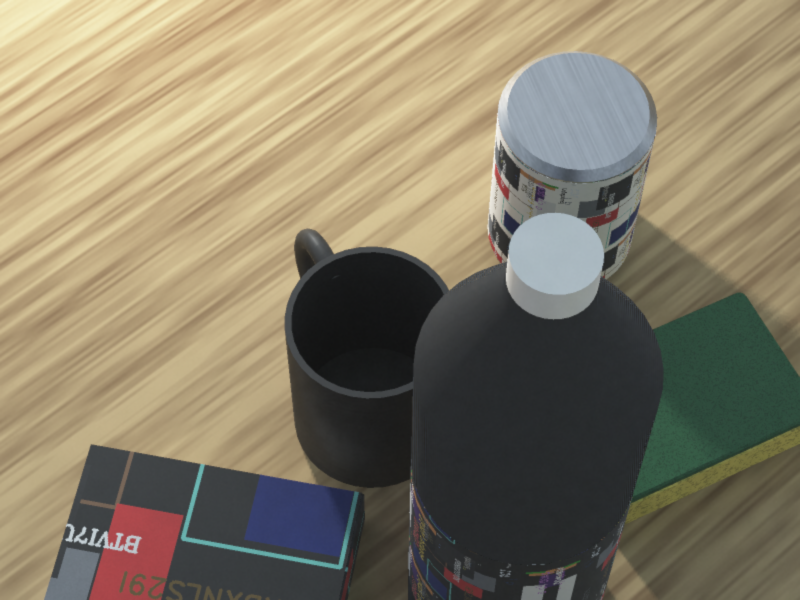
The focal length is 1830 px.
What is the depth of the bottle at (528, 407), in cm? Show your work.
Actual size ≈ 8.5 cm
Edge pixels: (413, 404), (656, 411)
Size in pixels = √((656 - 413)² + (411 - 404)²) = 243 px
Depth = focal length × actual size / size in pixels = 1830 × 8.5 / 243 = 64.0 cm
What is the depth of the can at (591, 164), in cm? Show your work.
Actual size ≈ 7.2 cm
Edge pixels: (494, 149), (646, 173)
Size in pixels = √((646 - 494)² + (173 - 149)²) = 154 px
Depth = focal length × actual size / size in pixels = 1830 × 7.2 / 154 = 85.6 cm
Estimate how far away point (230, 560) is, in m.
0.82
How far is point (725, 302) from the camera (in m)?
0.89
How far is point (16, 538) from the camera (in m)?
0.86
